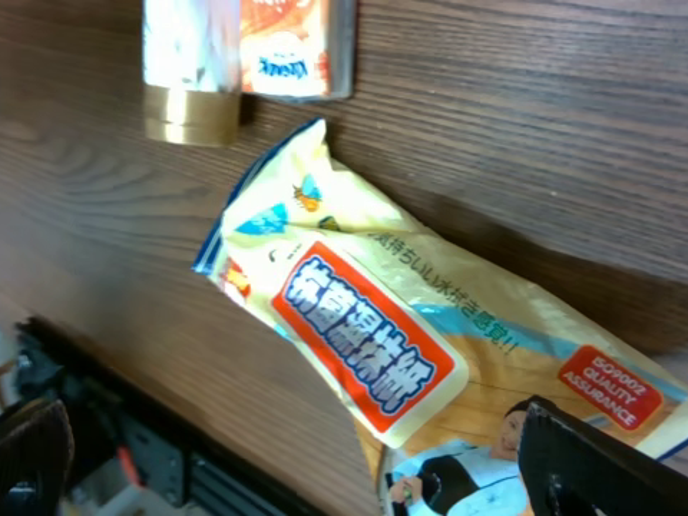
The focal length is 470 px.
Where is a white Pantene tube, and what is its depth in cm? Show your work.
Position in the image: (192, 73)
Edge pixels: (144, 73), (240, 73)
Size in pixels = 240 - 144 = 96 px
Physical size: about 4.5 cm
Depth = focal length * physical size / size in pixels = 470 * 4.5 / 96 = 22.0 cm
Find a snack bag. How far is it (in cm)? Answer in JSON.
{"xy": [432, 336], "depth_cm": 18.8}
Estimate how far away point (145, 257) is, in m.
0.349
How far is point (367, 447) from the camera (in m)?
0.210
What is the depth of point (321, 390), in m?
0.291
